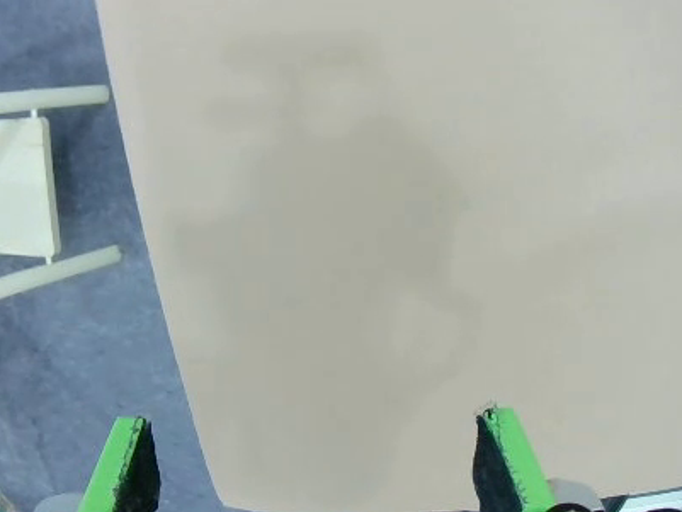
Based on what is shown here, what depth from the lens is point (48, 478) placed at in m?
1.619

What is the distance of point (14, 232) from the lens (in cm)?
117.2

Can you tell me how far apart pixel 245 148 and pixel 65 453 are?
1.550 m

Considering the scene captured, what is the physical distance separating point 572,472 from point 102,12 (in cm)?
41.3

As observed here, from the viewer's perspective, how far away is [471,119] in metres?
0.316

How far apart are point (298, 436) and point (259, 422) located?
0.028m

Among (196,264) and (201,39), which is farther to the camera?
(196,264)

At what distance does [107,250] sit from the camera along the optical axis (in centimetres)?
128.7

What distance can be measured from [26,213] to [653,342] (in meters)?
1.171

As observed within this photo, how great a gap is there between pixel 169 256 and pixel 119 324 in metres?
1.104

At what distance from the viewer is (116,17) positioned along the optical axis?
0.335 meters

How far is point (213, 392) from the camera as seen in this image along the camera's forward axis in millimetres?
399

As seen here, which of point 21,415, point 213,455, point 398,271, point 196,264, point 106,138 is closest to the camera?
point 398,271

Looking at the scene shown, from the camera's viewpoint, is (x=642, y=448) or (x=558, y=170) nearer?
(x=558, y=170)

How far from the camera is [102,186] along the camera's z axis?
4.240ft

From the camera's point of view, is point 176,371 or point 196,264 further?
point 176,371

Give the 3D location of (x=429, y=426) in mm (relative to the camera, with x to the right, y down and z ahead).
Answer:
(56, 106, 375)

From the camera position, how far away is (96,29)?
118.1cm

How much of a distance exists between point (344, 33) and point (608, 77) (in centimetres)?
14.2

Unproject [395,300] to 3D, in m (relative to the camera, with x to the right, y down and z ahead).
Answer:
(0.032, 0.025, 0.354)

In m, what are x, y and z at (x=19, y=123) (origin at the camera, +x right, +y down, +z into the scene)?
(-0.632, -0.266, 1.087)

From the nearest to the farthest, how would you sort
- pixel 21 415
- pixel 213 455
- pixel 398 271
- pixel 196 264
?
1. pixel 398 271
2. pixel 196 264
3. pixel 213 455
4. pixel 21 415

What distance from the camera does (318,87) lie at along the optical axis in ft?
1.070
